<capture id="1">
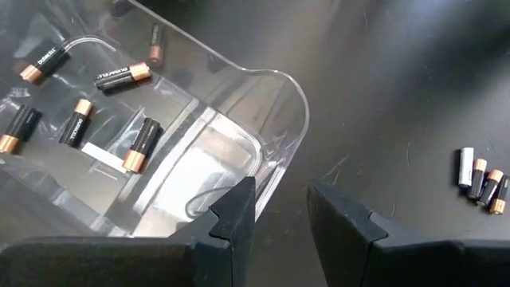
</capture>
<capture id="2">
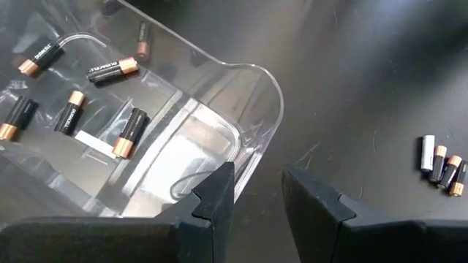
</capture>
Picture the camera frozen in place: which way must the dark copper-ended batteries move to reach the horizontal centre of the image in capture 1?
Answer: Right
